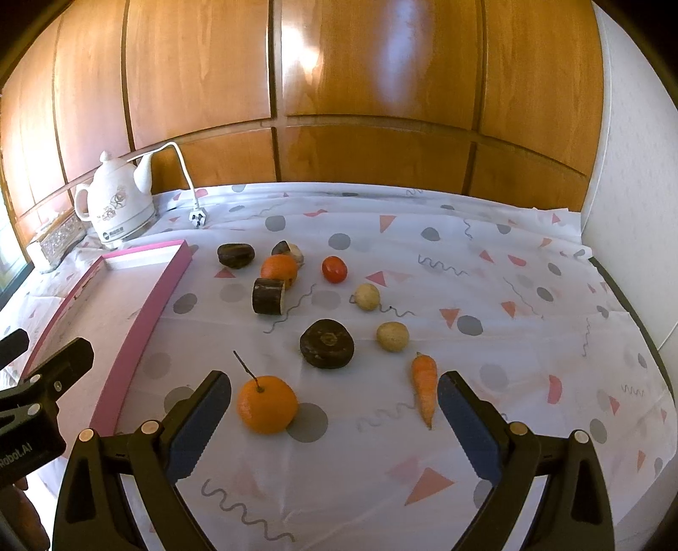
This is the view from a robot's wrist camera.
I need to know which of point x=496, y=295 and point x=428, y=254 is farther from the camera.
A. point x=496, y=295 B. point x=428, y=254
B
the camera and point x=220, y=291 more than 12 cm apart?
A. No B. Yes
B
What distance separates point x=254, y=336 from the camera?
A. 10.5 cm B. 22.9 cm
B
